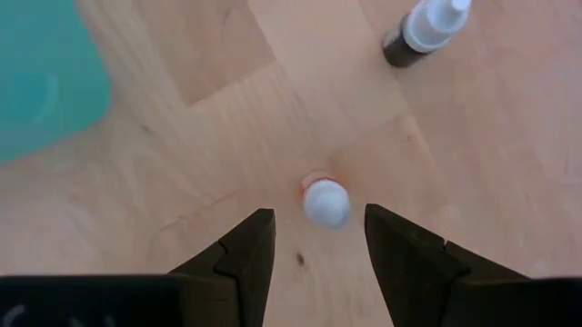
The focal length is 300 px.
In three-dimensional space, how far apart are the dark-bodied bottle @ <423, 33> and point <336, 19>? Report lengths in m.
0.045 metres.
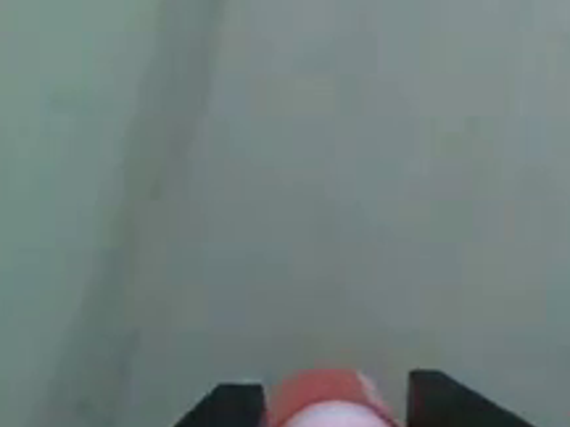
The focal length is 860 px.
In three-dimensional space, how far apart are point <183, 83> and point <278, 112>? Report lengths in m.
0.016 metres.
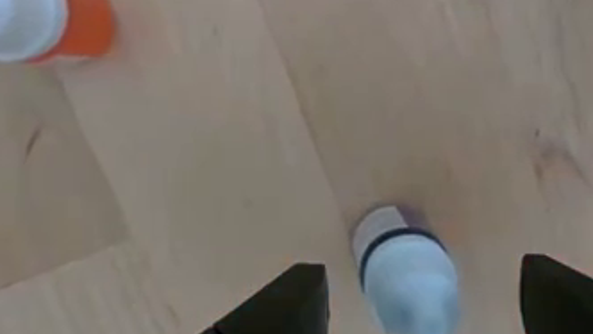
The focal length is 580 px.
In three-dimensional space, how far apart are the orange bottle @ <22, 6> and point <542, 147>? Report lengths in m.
0.108 metres.
